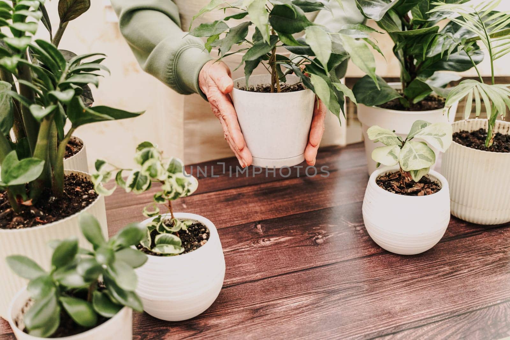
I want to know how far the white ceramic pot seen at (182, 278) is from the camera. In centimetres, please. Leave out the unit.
70.4
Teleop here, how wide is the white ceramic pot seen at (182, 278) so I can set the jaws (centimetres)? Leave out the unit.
12.8
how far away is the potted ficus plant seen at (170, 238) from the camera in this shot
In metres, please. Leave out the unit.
0.704
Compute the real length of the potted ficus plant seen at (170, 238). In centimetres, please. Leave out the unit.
22.4
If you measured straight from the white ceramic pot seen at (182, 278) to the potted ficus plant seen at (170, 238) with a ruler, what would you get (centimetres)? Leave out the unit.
5.2
